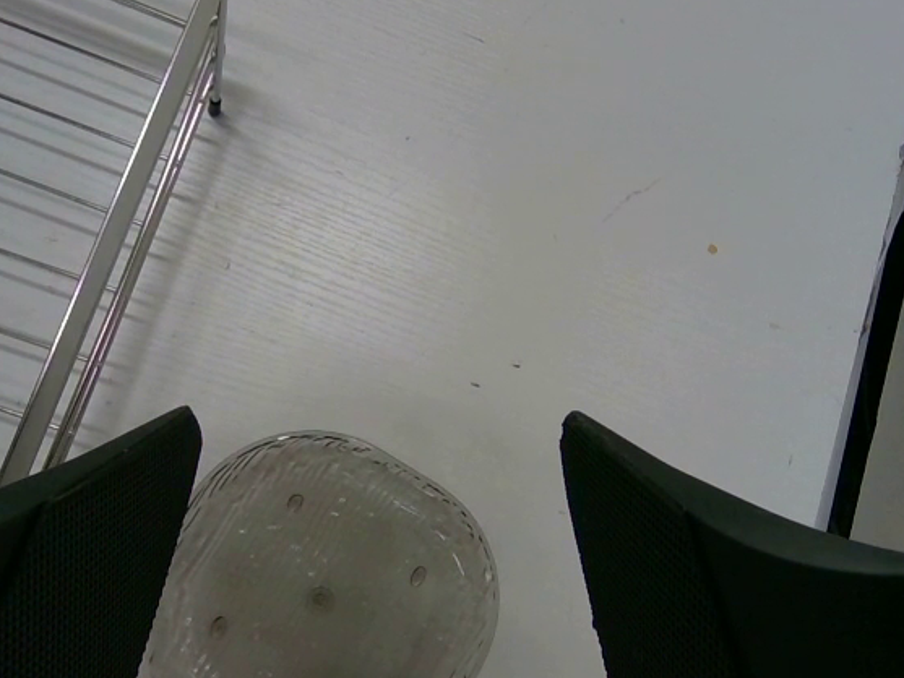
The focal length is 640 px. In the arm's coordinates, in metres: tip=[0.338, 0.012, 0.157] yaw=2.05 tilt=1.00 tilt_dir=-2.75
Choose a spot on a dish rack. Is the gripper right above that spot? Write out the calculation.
Dish rack: at (54, 85)
Going straight down, the gripper lands at: (350, 425)
Error right in the image ≈ -0.138 m
Error up in the image ≈ 0.153 m
Image right, in the arm's axes = (cos(yaw), sin(yaw)) = (cos(2.05), sin(2.05)) = (-0.461, 0.887)
Image up, in the arm's axes = (-sin(yaw), cos(yaw)) = (-0.887, -0.461)
Move = error right × image right + error up × image up = -0.138 × (-0.461, 0.887) + 0.153 × (-0.887, -0.461) = (-0.072, -0.193) m
Goal = tip + move = (0.338, 0.012) + (-0.072, -0.193) = (0.266, -0.181) m
Distance to move = √((-0.072)² + (-0.193)²) = 0.206 m
Lined up (within 0.02 m)? 0.206 ≥ 0.02, so no
